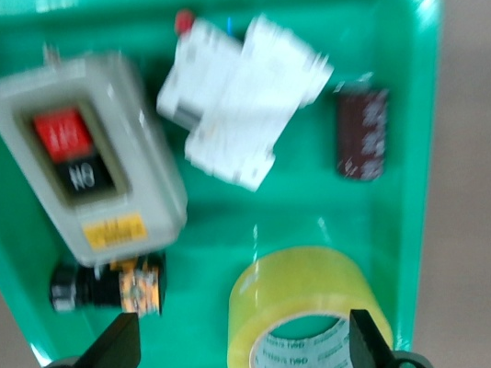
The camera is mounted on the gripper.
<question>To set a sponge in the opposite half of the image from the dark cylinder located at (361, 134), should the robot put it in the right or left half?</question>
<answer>Left</answer>
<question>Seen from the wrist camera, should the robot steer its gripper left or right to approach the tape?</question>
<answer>Right</answer>
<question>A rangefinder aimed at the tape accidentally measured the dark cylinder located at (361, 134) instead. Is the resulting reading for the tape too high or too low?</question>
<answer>Too low</answer>
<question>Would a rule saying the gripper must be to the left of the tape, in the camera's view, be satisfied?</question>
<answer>Yes</answer>
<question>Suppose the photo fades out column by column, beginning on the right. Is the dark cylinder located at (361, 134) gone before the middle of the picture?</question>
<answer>Yes</answer>
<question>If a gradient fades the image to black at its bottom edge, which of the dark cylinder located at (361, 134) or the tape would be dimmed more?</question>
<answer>The tape</answer>
